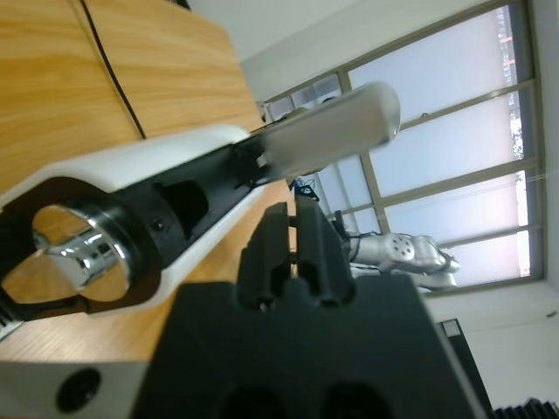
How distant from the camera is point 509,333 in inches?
107.38

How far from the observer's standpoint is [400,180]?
2837 mm

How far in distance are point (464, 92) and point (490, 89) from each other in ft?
0.721

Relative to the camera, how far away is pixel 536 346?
2.525 m

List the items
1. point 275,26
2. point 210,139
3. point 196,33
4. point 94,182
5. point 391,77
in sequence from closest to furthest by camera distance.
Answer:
point 94,182
point 210,139
point 196,33
point 275,26
point 391,77

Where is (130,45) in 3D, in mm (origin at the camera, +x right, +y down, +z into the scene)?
(-267, -311, 441)

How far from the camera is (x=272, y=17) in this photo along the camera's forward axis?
2.070 m

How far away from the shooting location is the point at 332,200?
3.111 m

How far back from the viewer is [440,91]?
2.376 m

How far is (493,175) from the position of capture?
8.663 ft

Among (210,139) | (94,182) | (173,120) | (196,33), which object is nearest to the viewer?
(94,182)

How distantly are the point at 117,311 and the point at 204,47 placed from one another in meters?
0.738

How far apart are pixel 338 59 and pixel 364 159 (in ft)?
3.224

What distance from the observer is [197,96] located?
1.985 feet

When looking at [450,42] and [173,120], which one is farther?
[450,42]

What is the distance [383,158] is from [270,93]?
133.7cm

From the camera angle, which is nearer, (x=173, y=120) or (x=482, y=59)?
(x=173, y=120)

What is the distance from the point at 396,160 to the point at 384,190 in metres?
0.352

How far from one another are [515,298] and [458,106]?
230.4 cm

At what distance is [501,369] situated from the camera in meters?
2.496

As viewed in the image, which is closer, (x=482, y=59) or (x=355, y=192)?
(x=482, y=59)

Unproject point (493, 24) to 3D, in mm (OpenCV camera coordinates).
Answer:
(1719, -1669, 2065)

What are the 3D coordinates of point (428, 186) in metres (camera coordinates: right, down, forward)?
(1.548, -0.433, 2.805)
